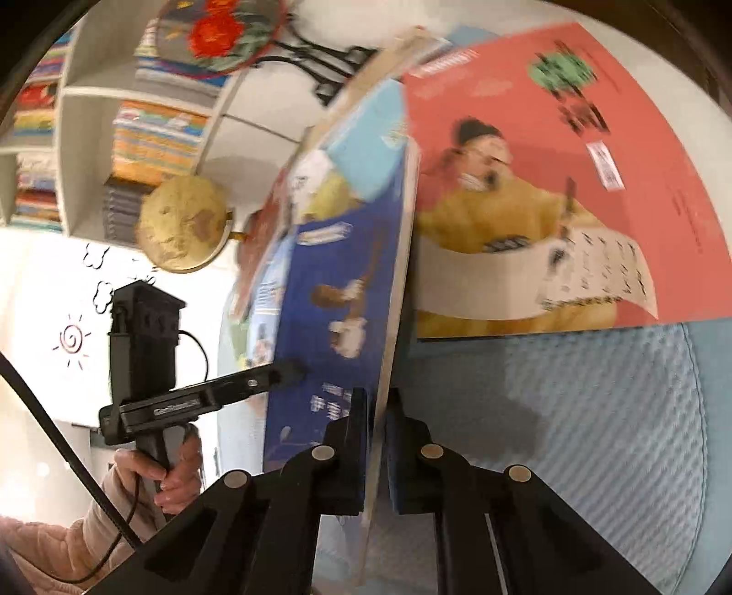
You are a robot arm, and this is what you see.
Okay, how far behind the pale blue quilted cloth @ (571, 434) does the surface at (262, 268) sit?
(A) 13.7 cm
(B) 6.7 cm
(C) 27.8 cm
C
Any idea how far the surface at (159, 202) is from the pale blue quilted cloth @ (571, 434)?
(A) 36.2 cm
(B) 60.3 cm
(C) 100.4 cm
B
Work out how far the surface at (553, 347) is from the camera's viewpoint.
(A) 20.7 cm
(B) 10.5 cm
B
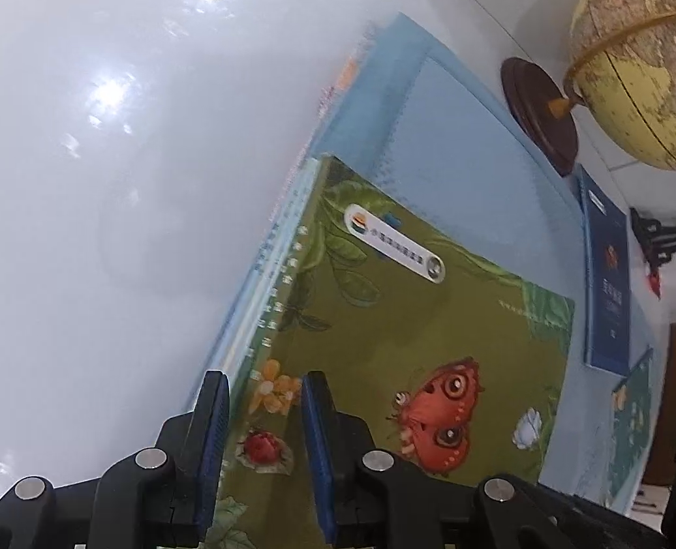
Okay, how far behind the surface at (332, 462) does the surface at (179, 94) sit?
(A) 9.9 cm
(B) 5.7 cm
A
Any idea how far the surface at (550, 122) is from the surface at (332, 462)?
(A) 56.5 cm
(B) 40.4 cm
B
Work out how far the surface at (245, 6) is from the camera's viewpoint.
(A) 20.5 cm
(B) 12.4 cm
A
